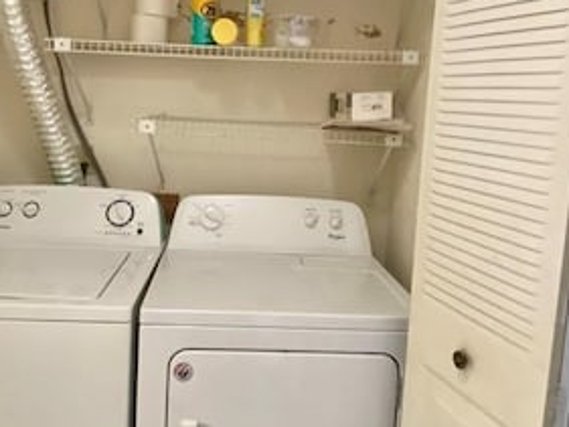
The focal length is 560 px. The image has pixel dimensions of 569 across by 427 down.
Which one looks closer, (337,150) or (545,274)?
(545,274)

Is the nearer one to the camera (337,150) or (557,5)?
(557,5)

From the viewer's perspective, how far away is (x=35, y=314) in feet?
4.63

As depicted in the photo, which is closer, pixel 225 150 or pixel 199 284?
pixel 199 284

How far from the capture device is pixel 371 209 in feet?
7.71

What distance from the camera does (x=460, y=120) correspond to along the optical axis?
1222 millimetres

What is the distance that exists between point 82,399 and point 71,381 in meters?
0.05

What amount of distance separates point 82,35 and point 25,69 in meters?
0.35

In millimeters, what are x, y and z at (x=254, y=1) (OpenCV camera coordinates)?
(-107, -730, 1844)

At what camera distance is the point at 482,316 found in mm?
1191

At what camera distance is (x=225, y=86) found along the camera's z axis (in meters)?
2.20

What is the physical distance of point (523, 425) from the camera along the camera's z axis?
111 cm

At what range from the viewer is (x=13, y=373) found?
1435 millimetres

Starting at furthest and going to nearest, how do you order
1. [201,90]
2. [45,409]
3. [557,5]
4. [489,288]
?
[201,90], [45,409], [489,288], [557,5]

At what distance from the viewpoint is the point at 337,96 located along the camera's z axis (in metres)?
2.19

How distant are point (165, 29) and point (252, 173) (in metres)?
0.67

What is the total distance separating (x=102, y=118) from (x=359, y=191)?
1.09 metres

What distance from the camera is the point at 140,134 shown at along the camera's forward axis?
2.22 m

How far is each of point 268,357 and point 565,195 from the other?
81 centimetres

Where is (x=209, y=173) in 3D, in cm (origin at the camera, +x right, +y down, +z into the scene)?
(-31, -18, 229)

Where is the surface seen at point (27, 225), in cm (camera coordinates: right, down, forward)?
(-91, 3, 195)

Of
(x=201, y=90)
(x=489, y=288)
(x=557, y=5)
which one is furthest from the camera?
(x=201, y=90)

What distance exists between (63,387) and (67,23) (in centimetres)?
139
